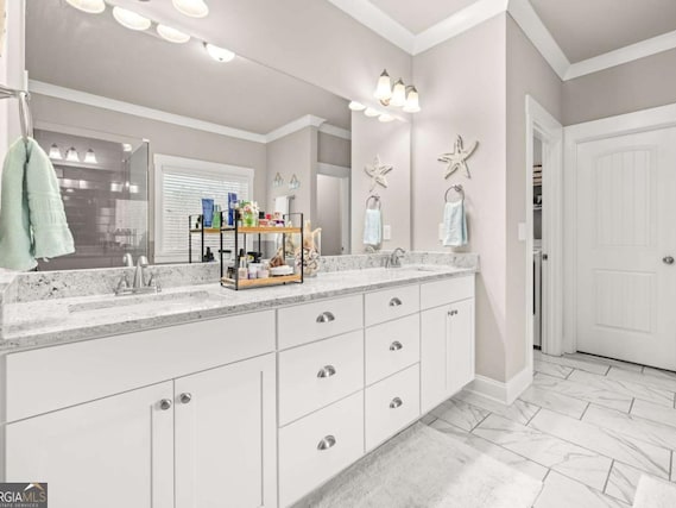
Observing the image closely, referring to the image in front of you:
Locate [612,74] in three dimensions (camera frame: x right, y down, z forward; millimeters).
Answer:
(2330, -1519, 2840)

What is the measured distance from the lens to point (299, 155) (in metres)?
2.01

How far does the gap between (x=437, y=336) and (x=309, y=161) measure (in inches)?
50.3

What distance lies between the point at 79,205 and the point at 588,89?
3.78m

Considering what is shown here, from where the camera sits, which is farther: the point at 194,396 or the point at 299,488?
the point at 299,488

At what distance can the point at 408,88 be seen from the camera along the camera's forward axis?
2510 mm

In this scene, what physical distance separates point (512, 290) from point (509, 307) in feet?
0.40

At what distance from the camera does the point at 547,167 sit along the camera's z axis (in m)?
3.07

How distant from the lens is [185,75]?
1.62 meters

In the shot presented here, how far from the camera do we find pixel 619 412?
209 centimetres

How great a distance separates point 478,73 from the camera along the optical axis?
2322 millimetres

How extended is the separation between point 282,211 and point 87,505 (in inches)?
54.2

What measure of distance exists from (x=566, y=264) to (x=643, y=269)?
1.80ft

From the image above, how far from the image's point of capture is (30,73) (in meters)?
1.27

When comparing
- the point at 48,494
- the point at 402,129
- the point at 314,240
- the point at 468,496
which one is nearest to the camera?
the point at 48,494

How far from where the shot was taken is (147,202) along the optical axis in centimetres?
151

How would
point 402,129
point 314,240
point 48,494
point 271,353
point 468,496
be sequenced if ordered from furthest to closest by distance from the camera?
point 402,129
point 314,240
point 468,496
point 271,353
point 48,494

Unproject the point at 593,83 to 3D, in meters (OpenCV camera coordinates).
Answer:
(2.23, -1.48, 2.93)

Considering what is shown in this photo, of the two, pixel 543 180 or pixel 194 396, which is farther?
pixel 543 180

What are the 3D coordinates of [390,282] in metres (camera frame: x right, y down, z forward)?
(0.25, 0.14, 1.65)

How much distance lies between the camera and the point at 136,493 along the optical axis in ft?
3.11

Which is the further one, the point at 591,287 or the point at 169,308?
the point at 591,287

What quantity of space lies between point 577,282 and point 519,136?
5.39 feet
